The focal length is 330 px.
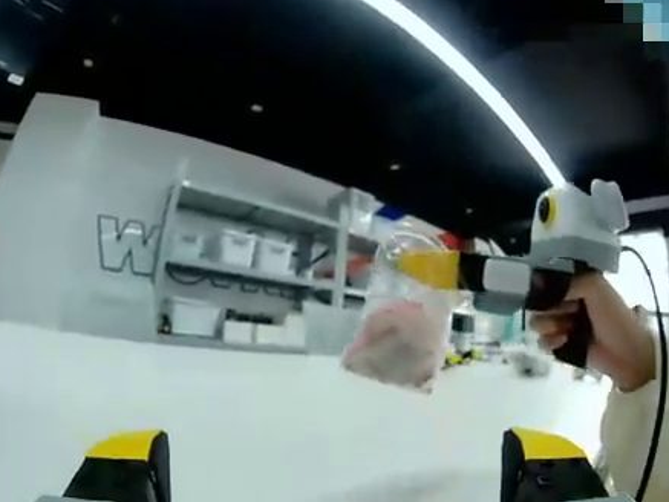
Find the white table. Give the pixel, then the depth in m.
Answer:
(300, 464), 0.220 m

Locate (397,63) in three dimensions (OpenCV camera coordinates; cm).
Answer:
(47.1, -145.2, 217.2)

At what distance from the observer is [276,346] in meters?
2.461

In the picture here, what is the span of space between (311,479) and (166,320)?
8.300 feet

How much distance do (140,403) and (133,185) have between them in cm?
276.2

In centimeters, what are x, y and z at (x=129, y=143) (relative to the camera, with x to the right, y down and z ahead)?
(-185.9, -105.6, 245.3)

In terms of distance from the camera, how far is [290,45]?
204.5cm

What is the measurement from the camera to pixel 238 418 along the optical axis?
0.330 meters

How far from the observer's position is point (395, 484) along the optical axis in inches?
7.54

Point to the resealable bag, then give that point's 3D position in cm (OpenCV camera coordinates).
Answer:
(391,337), at (4.2, 6.3, 23.0)

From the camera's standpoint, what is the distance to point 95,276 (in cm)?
215.9

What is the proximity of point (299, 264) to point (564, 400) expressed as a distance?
3.006 meters

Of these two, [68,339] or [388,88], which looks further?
[388,88]

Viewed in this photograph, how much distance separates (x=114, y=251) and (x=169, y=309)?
0.724m

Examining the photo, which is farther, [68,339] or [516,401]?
[68,339]

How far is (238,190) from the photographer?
3.108m

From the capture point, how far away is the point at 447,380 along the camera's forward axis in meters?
0.795

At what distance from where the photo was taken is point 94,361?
479 mm

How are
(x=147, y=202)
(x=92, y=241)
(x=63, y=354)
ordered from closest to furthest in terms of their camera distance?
(x=63, y=354) → (x=92, y=241) → (x=147, y=202)
